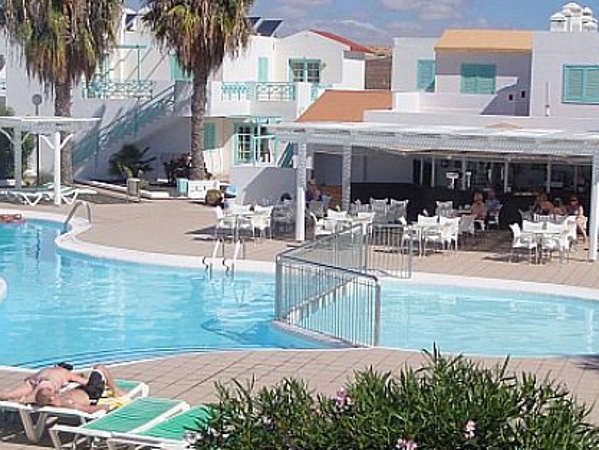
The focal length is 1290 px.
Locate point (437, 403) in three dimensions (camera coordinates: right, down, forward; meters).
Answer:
(0.60, 0.77, 5.55)

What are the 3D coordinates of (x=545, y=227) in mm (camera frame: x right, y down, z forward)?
(4571, 65, 24232)

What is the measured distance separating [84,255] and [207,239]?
258 cm

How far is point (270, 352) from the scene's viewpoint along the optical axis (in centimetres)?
1478

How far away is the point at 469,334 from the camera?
61.3ft

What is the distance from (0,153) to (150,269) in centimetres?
2010

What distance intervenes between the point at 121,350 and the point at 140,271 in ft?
20.1

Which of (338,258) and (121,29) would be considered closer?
(338,258)

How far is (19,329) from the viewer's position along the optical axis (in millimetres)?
19094

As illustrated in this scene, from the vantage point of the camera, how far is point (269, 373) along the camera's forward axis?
1348 centimetres

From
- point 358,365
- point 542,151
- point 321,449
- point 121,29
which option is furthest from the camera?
point 121,29

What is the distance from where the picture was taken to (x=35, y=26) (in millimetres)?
36746

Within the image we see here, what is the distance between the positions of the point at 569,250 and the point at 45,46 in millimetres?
17736

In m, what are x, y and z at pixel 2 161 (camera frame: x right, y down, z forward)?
(-9.82, -2.09, 42.36)

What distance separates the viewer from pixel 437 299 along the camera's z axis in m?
20.8

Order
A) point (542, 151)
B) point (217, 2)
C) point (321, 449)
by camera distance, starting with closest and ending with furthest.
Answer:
point (321, 449) < point (542, 151) < point (217, 2)

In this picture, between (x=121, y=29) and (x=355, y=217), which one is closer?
(x=355, y=217)

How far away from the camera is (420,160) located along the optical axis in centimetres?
3411

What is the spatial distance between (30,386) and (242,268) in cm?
1204

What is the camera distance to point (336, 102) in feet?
116

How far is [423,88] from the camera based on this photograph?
39.7m

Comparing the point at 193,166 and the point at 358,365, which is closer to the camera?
the point at 358,365

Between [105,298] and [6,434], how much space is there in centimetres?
1033
